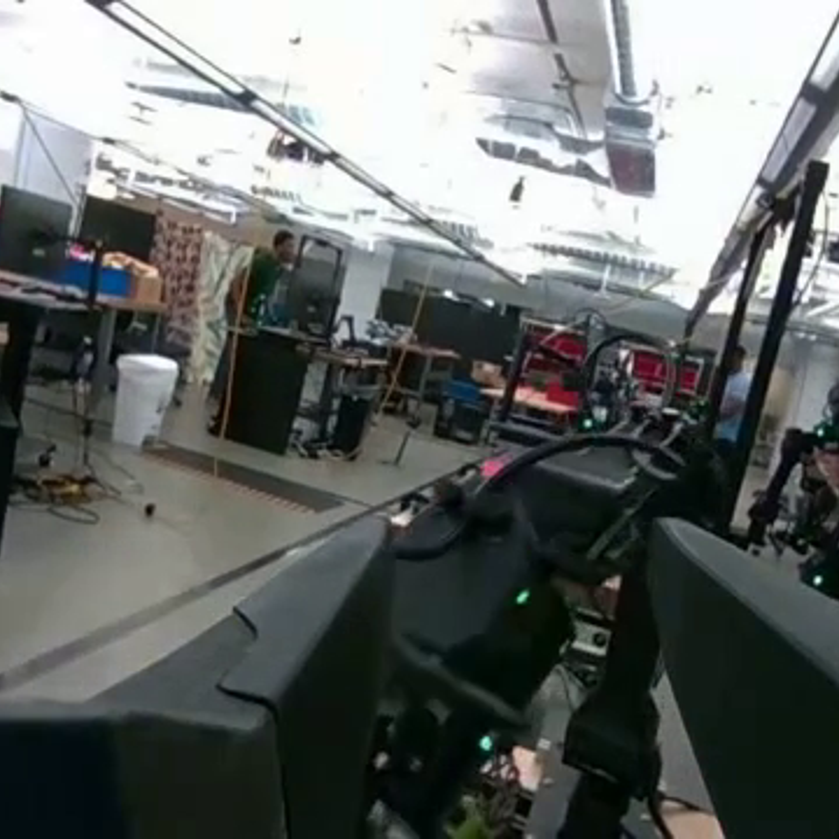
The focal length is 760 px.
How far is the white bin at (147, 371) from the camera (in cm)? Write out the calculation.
Physical span ≈ 61.9 cm
Edges: (142, 440), (148, 354)
Span in pixels = √((148 - 142)² + (440 - 354)²) = 86 px
Distance = focal length · physical span / span in pixels = 760 · 61.9 / 86 = 547.0 cm
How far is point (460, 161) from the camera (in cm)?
575.2
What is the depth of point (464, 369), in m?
6.091
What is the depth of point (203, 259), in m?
5.788
